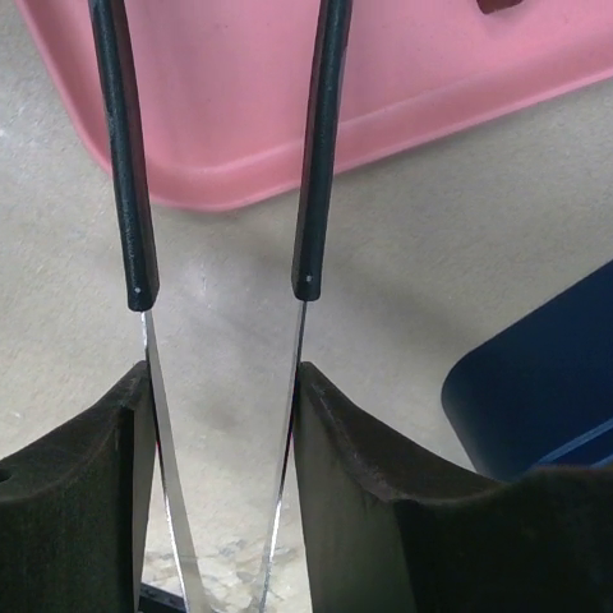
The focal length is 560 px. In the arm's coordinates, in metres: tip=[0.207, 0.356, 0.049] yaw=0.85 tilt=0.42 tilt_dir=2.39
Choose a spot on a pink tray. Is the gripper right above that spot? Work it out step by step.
Pink tray: at (448, 67)
Going straight down, the gripper lands at: (224, 309)
Gap right in the image: about 0.060 m
Gap up in the image: about 0.074 m
Image right, in the arm's axes = (cos(yaw), sin(yaw)) = (cos(0.85), sin(0.85)) = (0.660, 0.751)
Image up, in the arm's axes = (-sin(yaw), cos(yaw)) = (-0.751, 0.660)
Move = gap right * image right + gap up * image up = 0.060 * (0.660, 0.751) + 0.074 * (-0.751, 0.660) = (-0.016, 0.094) m
Target = tip + move = (0.207, 0.356) + (-0.016, 0.094) = (0.191, 0.450) m
Length of the move = sqrt((-0.016)^2 + 0.094^2) = 0.095 m
Lined up (within 0.02 m)? 0.095 >= 0.02, so no
